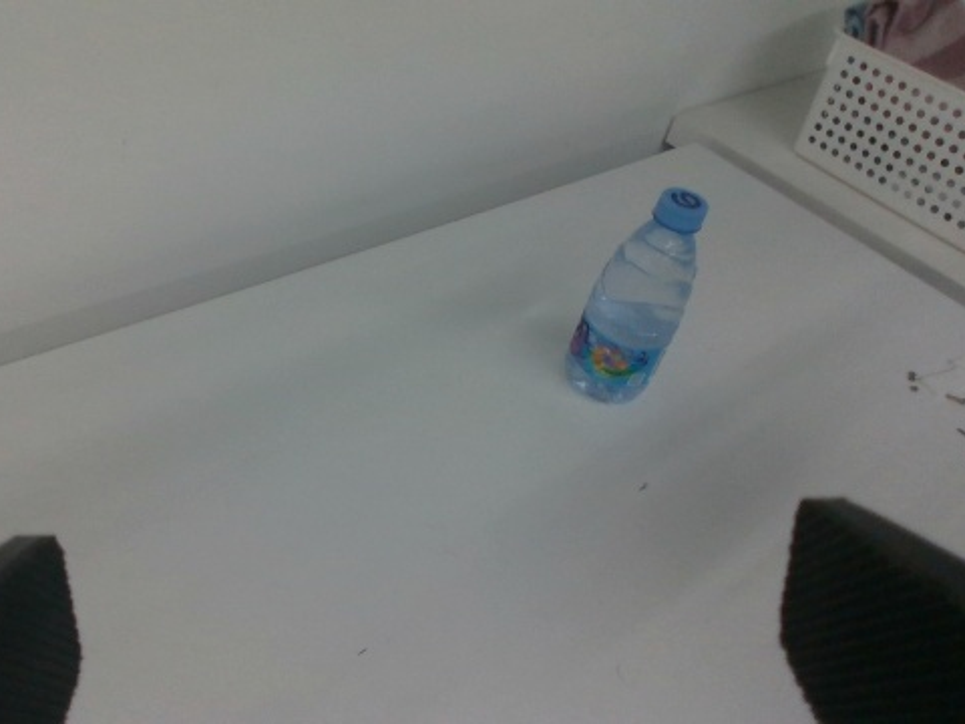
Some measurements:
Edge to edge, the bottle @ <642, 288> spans 6.1 centimetres.
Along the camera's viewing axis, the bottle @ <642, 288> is 60.0 centimetres out.
